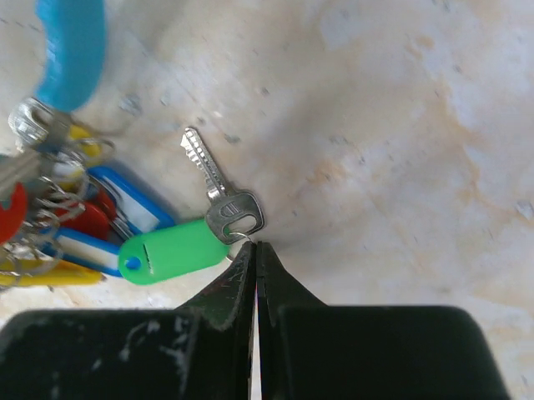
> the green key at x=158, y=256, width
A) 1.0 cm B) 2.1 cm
B
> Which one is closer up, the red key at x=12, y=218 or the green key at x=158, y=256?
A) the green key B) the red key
B
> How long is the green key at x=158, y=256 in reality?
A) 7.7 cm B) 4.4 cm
B
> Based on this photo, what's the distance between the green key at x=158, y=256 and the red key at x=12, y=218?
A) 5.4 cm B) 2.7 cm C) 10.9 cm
A
